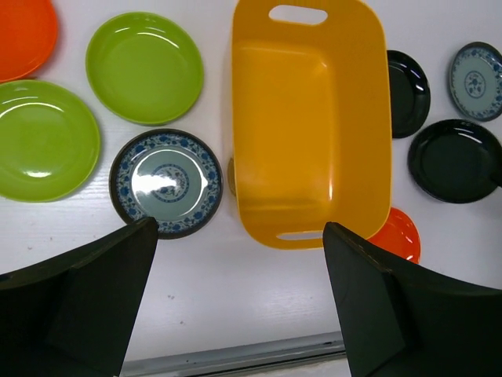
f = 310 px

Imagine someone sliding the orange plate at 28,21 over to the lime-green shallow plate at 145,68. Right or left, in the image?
Right.
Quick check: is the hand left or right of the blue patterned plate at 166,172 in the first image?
Right.
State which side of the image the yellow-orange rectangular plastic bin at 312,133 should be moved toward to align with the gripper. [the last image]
Left.
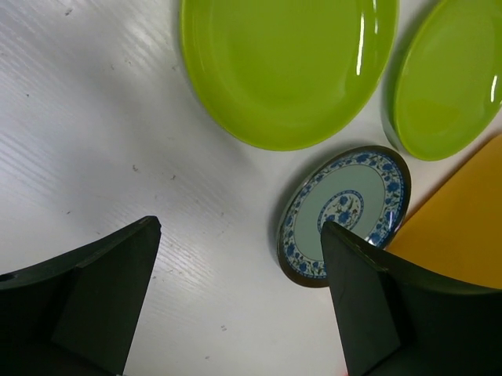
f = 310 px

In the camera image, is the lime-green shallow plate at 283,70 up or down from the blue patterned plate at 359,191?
Up.
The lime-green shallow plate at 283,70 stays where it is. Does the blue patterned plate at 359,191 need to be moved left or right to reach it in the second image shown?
Left.
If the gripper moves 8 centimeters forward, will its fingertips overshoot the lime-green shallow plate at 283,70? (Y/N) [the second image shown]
N.
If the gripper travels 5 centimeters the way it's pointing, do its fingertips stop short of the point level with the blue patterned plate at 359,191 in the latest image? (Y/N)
Y.
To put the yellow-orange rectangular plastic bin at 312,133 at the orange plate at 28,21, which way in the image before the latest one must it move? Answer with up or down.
Up.
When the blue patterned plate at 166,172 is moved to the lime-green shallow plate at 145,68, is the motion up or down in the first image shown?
Up.
